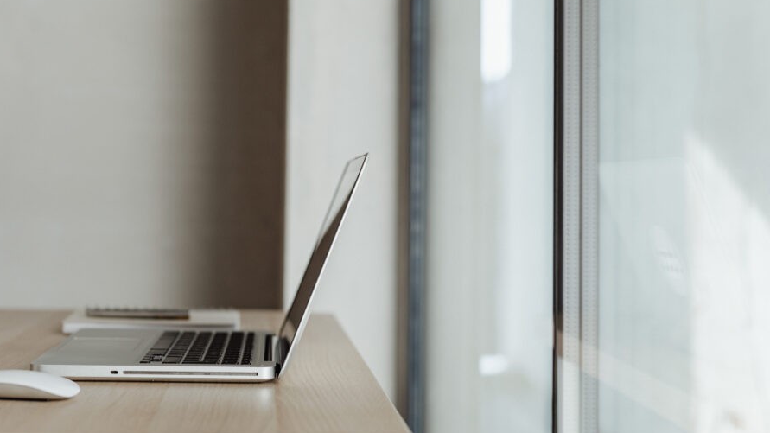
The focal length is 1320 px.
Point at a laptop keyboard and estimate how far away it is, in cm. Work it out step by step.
Position in the image: (201, 348)
Endpoints: (146, 353), (253, 346)
Apparent size = √((253 - 146)² + (353 - 346)²) = 107 px
True size ≈ 10.6 cm
Distance from the camera = focal length · true size / apparent size = 1320 · 10.6 / 107 = 130.8 cm
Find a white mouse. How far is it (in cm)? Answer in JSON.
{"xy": [15, 386], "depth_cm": 106.9}
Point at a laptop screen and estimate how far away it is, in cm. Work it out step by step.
Position in the image: (320, 257)
Endpoints: (281, 369), (360, 156)
Apparent size = √((360 - 281)² + (369 - 156)²) = 227 px
True size ≈ 21.8 cm
Distance from the camera = focal length · true size / apparent size = 1320 · 21.8 / 227 = 126.8 cm
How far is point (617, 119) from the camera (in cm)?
119.7
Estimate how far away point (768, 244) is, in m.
0.97
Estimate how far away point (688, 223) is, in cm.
106.6
